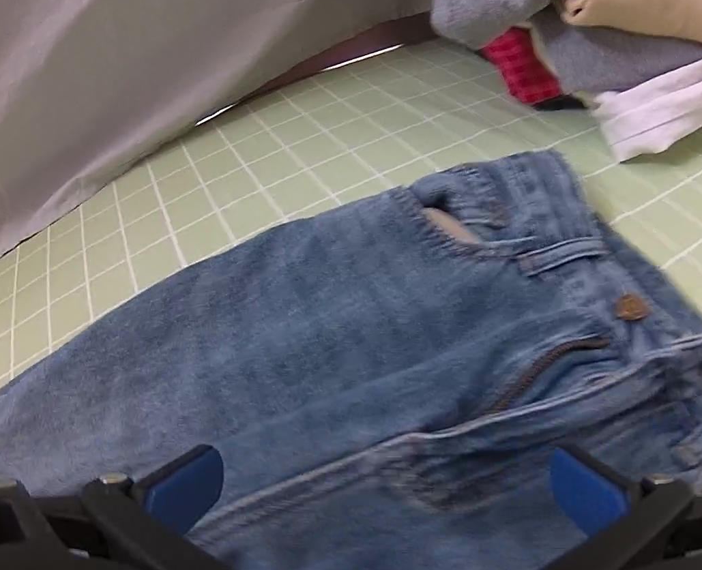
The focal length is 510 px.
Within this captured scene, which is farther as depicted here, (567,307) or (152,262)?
(152,262)

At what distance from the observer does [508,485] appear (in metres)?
0.178

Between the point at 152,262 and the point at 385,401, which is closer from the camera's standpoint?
the point at 385,401

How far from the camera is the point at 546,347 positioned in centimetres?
21.4

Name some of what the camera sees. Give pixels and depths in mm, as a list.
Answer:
- jeans (381, 328): 242 mm
- grey sheet (60, 28): 331 mm

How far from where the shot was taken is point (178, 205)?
39.2 centimetres

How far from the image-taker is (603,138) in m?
0.360

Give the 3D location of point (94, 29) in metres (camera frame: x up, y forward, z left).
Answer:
(0.217, 0.349, 0.218)

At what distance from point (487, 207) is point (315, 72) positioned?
0.334 metres

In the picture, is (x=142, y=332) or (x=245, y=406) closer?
(x=245, y=406)

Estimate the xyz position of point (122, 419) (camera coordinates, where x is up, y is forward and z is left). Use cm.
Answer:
(-6.5, 23.1, 11.6)

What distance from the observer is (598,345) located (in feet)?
0.658

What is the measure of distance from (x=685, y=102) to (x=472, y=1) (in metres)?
0.169

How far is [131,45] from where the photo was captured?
1.242 feet

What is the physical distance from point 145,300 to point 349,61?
1.257 feet

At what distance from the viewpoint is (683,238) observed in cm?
27.3

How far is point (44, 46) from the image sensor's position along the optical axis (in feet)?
1.093

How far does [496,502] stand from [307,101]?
412 mm
